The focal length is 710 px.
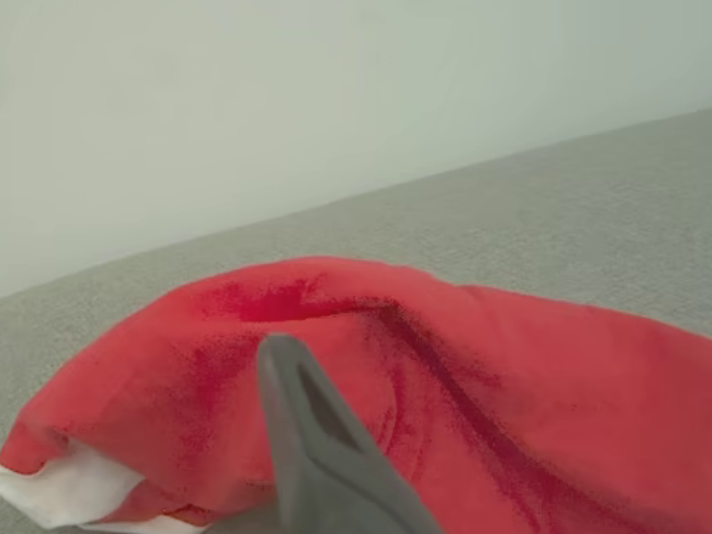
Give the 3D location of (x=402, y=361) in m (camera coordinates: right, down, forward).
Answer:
(0.011, 0.024, 0.186)

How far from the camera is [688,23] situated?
0.69m

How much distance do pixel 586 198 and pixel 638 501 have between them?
31.1 centimetres

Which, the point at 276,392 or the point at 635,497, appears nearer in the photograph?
the point at 276,392

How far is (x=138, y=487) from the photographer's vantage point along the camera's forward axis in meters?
0.21

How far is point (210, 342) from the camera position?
0.577 feet

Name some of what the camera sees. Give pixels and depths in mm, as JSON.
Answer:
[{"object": "red garment", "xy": [518, 458], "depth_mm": 183}]

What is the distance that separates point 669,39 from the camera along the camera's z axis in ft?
2.26

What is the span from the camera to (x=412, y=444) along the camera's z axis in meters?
0.18

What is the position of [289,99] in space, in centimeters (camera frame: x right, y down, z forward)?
(-4.8, -11.9, 51.8)

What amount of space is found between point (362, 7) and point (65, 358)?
0.33m

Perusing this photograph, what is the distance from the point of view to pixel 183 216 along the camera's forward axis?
0.51 metres

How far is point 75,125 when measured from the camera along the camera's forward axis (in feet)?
1.42

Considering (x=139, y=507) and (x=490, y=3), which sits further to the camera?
(x=490, y=3)

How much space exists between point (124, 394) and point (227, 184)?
355mm

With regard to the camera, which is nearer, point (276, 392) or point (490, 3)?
point (276, 392)

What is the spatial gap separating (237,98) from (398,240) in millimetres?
164

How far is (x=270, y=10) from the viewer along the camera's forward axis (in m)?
0.48
